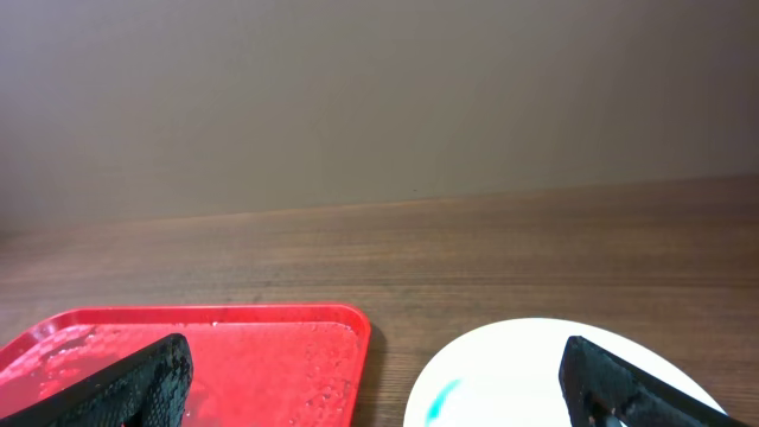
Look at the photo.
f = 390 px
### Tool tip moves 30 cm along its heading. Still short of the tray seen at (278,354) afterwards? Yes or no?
no

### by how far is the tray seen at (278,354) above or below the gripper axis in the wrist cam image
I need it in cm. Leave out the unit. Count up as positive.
-20.3

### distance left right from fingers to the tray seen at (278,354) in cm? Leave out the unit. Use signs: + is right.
-9.4

